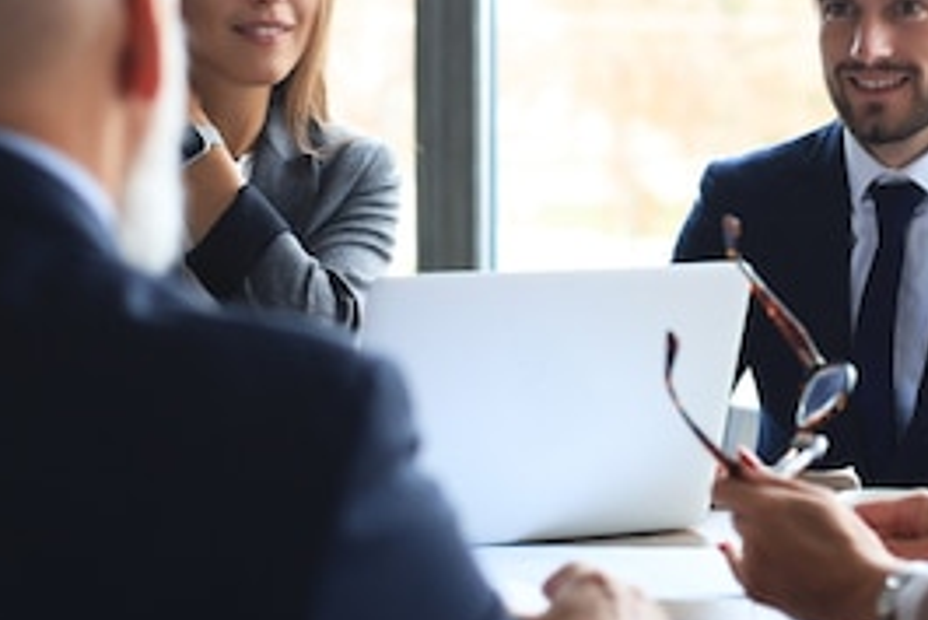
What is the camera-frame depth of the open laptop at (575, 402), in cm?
230.3
